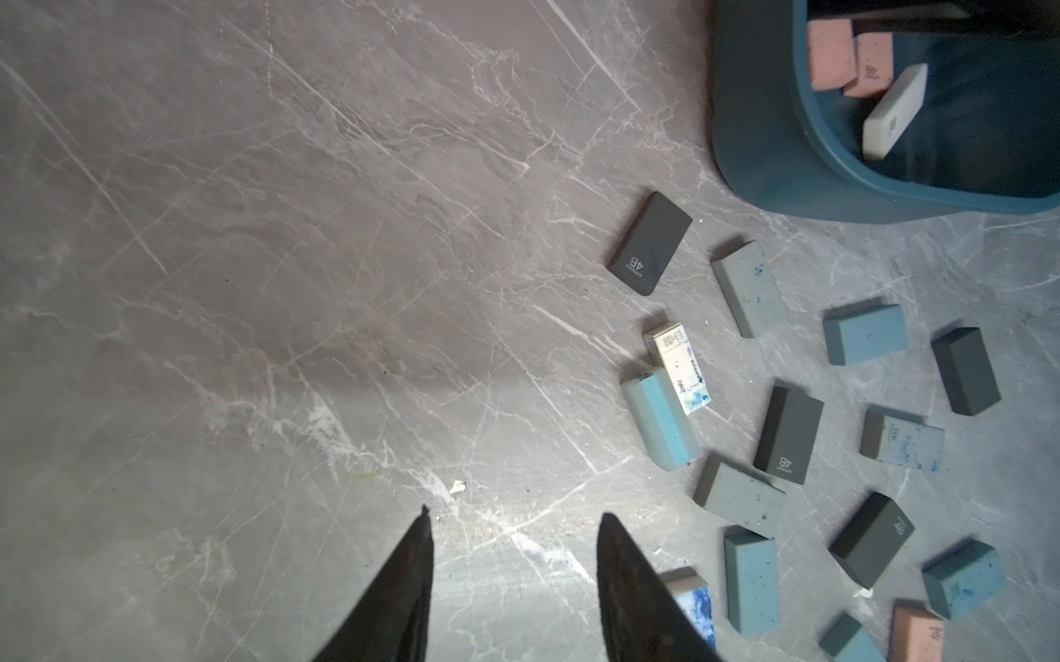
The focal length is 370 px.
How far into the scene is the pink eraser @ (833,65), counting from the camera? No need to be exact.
It's roughly 197mm from the lens.
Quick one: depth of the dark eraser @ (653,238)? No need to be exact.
About 188mm.
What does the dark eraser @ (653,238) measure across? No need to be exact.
My estimate is 26mm.
